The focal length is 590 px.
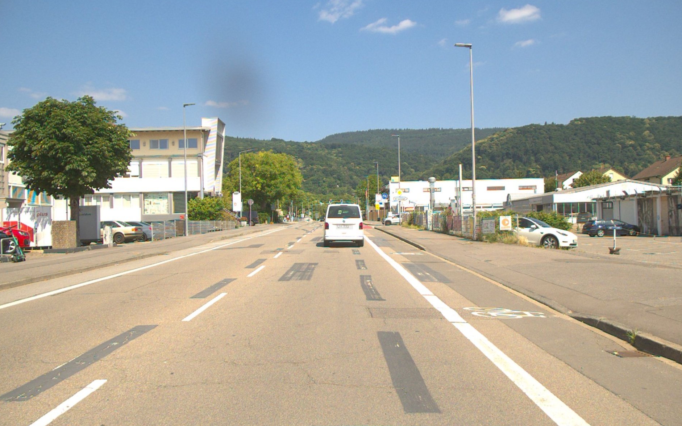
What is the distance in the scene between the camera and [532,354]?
262 inches

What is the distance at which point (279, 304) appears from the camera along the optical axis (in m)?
10.0

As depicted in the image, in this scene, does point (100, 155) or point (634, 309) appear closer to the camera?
point (634, 309)

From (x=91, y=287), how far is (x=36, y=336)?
19.5 ft

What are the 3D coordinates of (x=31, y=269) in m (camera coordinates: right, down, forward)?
(-8.93, 1.56, 16.94)

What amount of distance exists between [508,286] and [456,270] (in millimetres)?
3544

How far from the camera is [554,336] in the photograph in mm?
7640

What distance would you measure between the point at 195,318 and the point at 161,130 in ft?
211

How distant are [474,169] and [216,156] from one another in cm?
4957

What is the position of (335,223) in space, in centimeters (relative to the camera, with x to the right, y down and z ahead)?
(-25, 47, 2673)

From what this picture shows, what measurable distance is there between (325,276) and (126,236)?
2567 centimetres

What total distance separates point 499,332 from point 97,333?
5.33 m

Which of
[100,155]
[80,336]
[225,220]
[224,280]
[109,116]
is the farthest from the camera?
[225,220]

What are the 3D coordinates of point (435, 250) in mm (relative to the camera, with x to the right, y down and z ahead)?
(3877, 1483, 24011)

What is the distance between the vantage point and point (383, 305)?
1007 centimetres

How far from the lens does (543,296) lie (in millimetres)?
10924

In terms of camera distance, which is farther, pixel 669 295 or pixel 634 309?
pixel 669 295

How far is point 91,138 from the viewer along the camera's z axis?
26104 mm

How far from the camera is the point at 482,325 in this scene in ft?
27.0

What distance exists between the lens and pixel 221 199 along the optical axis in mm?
68598

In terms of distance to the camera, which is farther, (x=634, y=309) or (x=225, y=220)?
(x=225, y=220)

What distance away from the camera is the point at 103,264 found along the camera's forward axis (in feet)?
66.8

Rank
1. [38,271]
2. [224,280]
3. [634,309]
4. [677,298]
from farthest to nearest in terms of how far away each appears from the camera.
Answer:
[38,271] > [224,280] > [677,298] > [634,309]
